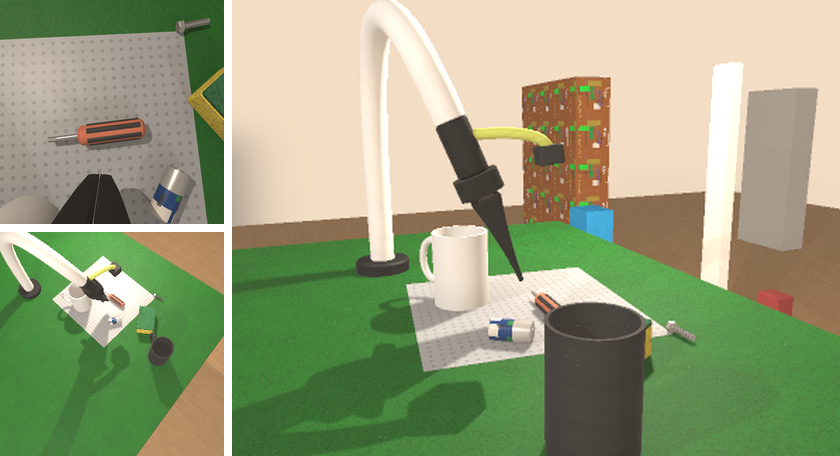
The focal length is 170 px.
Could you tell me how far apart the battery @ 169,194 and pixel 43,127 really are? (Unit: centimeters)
15.3
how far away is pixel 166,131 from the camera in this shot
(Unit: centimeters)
19.6
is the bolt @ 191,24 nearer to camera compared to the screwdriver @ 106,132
No.
